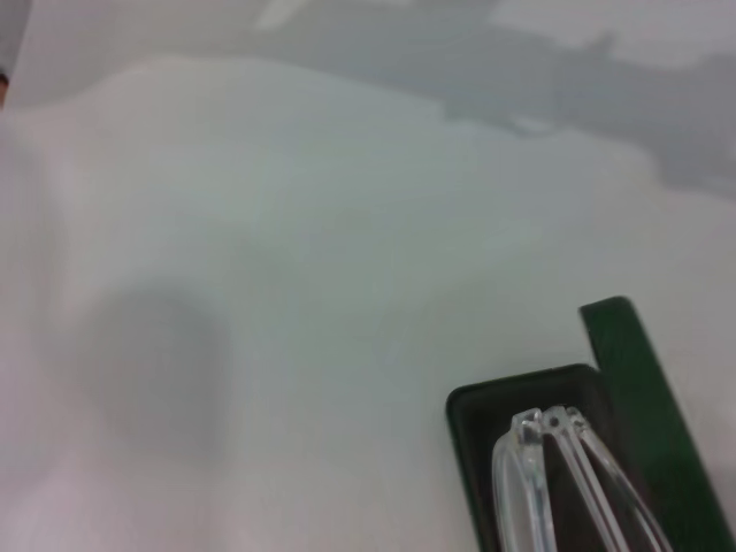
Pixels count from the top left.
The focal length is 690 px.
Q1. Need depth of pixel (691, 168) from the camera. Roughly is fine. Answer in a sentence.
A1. It's about 367mm away.

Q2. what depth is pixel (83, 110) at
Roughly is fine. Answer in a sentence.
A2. The camera is 414mm from pixel (83, 110).

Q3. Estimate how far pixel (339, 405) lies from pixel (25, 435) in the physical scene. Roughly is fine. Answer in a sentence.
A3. I get 143mm.

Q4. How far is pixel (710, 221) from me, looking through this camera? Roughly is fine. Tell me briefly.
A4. Approximately 349mm.

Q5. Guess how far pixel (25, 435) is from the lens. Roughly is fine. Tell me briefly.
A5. Looks like 319mm.

